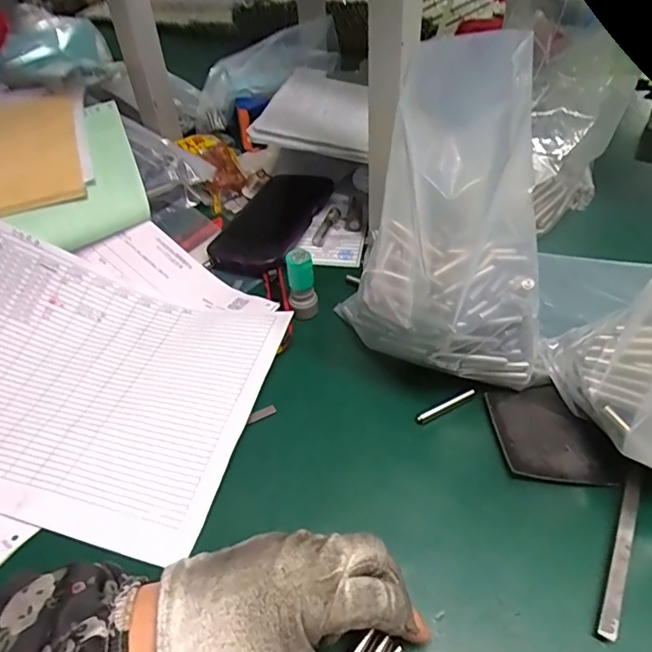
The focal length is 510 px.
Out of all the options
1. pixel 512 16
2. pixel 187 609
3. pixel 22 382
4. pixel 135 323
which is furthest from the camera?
pixel 512 16

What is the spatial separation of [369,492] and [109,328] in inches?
10.18

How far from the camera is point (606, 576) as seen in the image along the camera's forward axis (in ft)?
0.928

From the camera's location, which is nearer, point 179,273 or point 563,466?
point 563,466

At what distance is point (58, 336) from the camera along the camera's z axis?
16.91 inches

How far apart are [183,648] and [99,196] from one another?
38.1 cm

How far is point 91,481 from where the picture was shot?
34.2 centimetres

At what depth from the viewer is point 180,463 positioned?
342 millimetres

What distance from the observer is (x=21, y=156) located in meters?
0.600

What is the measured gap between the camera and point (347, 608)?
23.2cm

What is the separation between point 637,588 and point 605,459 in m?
0.079

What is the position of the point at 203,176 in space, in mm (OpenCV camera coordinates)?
(-135, -165, 568)

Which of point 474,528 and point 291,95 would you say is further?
point 291,95

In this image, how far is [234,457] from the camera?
1.128 feet

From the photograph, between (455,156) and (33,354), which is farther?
(33,354)

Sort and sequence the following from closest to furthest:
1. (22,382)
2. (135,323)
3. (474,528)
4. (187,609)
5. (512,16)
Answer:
(187,609) → (474,528) → (22,382) → (135,323) → (512,16)

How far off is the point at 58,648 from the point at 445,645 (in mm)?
183

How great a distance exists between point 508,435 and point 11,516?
12.81 inches

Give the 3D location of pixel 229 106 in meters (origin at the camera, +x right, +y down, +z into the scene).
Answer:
(-0.135, -0.307, 0.720)

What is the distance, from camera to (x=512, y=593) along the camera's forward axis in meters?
0.284

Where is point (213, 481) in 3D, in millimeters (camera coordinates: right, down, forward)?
(-74, 102, 337)

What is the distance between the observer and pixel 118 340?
0.431 meters

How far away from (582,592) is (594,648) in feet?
0.090
